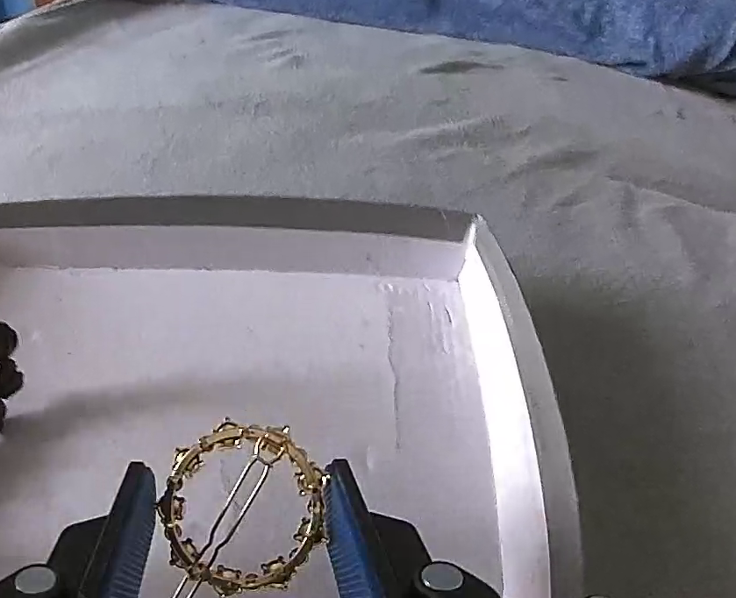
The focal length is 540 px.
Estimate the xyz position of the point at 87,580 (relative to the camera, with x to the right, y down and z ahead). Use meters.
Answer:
(-0.042, 0.045, 0.068)

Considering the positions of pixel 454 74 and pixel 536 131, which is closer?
pixel 536 131

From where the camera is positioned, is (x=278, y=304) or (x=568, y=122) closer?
(x=278, y=304)

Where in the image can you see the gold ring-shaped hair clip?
[241,509]

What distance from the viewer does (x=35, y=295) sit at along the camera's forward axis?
8.26 inches

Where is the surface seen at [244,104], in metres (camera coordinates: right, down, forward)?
(-0.092, -0.156, 0.404)

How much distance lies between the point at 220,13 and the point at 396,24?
0.875 feet

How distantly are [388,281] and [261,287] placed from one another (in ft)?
0.177

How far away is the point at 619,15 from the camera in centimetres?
69.4

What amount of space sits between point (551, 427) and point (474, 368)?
0.192ft

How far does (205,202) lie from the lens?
0.214 m

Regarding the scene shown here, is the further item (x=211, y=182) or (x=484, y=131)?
(x=484, y=131)

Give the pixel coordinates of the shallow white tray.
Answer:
[522,334]

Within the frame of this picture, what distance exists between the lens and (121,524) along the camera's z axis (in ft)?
0.276

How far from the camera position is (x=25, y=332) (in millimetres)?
192

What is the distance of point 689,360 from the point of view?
0.224 m

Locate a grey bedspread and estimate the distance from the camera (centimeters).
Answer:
[680, 229], 32.4 centimeters

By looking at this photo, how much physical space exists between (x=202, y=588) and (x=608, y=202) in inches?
13.01

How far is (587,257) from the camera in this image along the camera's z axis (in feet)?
0.914

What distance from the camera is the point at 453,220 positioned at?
22.0cm
